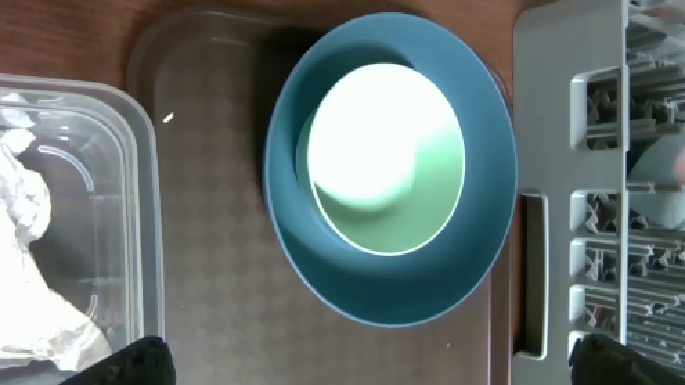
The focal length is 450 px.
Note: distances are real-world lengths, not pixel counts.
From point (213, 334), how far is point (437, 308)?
0.148 meters

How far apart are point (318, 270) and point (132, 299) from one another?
10.7 centimetres

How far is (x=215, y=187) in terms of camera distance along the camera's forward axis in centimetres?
27.9

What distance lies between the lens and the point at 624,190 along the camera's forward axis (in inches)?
12.98

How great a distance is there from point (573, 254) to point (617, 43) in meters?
0.170

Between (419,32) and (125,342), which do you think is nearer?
(125,342)

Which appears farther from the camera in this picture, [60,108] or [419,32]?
[419,32]

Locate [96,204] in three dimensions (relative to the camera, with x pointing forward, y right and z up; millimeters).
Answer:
(244, -129, -6)

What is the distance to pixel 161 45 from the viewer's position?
259 mm

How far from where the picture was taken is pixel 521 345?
0.413 m

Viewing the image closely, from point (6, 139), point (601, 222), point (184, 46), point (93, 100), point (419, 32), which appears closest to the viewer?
point (6, 139)

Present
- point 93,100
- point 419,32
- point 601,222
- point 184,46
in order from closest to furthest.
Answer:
point 93,100, point 184,46, point 419,32, point 601,222

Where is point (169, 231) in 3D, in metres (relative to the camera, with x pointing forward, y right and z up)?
(0.266, -0.100, -0.023)

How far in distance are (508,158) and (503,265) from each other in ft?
0.370

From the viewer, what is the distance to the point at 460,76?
12.98 inches

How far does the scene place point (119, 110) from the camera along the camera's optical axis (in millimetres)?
246

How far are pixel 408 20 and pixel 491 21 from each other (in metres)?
0.150

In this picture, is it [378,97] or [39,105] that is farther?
[378,97]

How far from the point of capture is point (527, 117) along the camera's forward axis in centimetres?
39.9

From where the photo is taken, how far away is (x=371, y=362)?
0.335 meters

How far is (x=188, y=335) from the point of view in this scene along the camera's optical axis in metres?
0.271

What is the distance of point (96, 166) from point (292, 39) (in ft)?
0.471

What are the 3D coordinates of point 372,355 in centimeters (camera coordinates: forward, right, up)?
(33.6, 2.3, -12.3)
